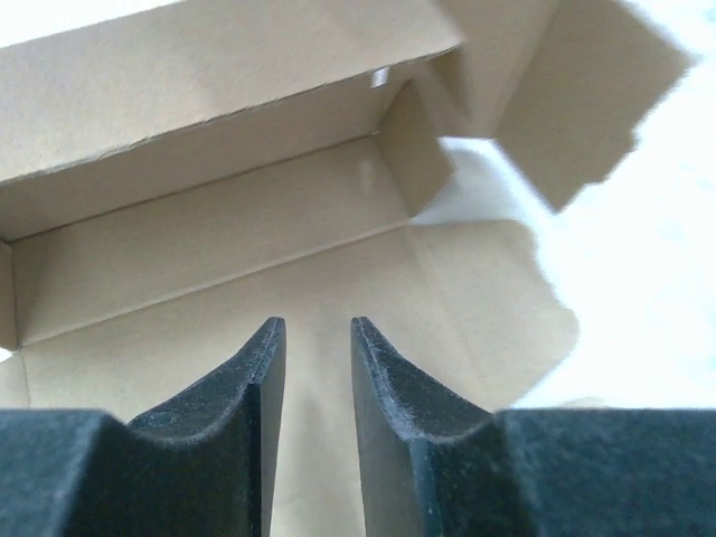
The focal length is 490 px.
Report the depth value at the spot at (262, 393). 91 mm.
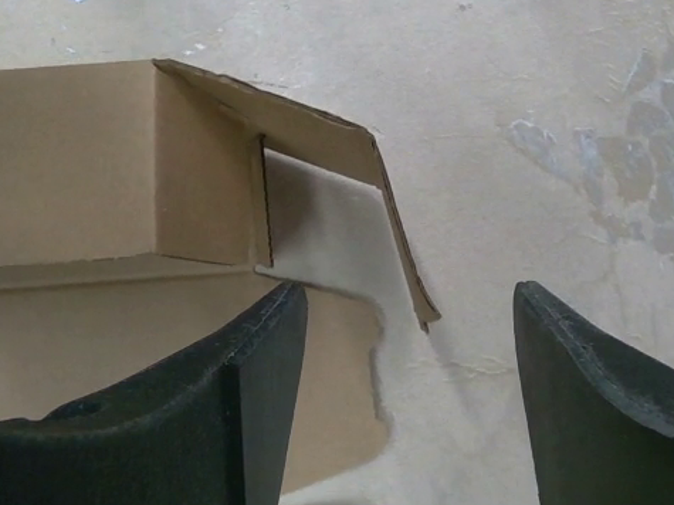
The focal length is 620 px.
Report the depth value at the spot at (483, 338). 240 mm.
